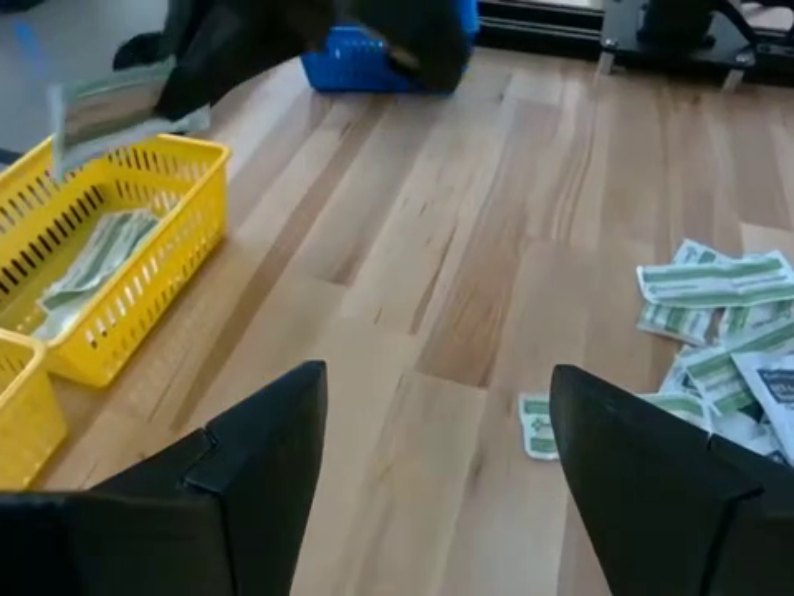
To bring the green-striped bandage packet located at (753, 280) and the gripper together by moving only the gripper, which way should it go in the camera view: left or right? Right
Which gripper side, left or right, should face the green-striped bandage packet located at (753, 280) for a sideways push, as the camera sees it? Right
